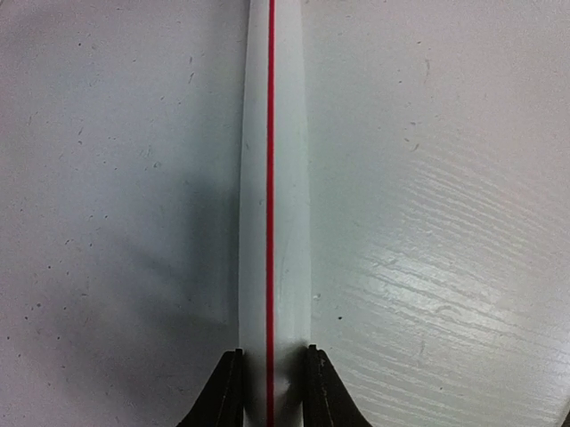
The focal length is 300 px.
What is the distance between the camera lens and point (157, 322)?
0.12m

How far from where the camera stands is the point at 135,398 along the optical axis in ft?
0.37

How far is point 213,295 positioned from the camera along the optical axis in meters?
0.12

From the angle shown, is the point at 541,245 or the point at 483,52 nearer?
the point at 541,245

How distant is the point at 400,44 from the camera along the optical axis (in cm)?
12.8

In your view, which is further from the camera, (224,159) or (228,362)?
(224,159)

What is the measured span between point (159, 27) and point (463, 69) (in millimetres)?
172

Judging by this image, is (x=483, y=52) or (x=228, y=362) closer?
(x=228, y=362)

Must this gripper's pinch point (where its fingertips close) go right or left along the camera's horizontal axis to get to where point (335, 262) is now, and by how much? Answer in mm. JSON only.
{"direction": "right", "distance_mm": 22}

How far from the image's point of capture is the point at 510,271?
0.10 metres

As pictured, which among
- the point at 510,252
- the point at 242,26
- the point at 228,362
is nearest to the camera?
the point at 228,362

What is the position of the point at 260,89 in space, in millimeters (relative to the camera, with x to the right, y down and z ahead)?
(-7, -52, 127)

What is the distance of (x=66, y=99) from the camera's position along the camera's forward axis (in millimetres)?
153

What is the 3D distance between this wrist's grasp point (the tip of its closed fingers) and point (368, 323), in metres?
0.04

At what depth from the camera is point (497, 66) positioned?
0.12 meters

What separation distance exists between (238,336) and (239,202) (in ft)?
0.18

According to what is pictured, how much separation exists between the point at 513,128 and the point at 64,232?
0.23 meters

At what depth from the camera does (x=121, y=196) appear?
0.435 feet

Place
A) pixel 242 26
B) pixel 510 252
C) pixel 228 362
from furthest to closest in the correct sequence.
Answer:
pixel 242 26
pixel 510 252
pixel 228 362

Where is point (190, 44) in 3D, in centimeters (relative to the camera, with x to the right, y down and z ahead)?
(-4.8, -9.0, 14.5)

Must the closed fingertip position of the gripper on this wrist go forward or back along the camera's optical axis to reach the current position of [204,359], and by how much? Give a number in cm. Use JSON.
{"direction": "forward", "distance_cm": 2.0}

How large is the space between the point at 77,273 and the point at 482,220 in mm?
191

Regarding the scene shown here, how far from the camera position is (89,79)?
153 millimetres

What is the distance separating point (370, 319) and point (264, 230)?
5.3 cm

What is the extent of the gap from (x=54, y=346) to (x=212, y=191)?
127 millimetres

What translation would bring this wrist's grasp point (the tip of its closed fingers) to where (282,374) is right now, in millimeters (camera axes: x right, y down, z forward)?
(1, 4, -2)

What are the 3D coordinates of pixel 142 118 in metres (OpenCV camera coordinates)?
(-0.068, -0.045, 0.139)
